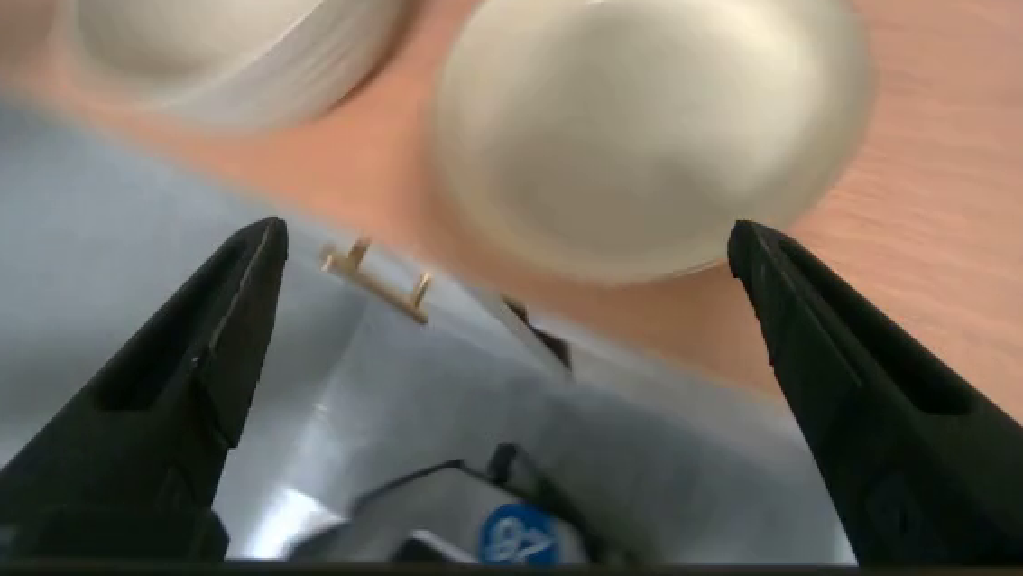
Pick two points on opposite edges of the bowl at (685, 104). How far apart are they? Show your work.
Actual span ≈ 15.9 cm
Opposite edges: (435, 104), (870, 104)
Span in pixels = 870 − 435 = 435 px
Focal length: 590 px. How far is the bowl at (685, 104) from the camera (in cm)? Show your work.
Distance from the camera = focal length × actual span / span in pixels = 590 × 15.9 / 435 = 21.6 cm
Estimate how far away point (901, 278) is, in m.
0.190
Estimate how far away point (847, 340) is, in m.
0.085
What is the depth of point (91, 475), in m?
0.063
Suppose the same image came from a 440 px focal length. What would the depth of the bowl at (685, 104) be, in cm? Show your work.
Distance from the camera = focal length × actual span / span in pixels = 440 × 15.9 / 435 = 16.1 cm
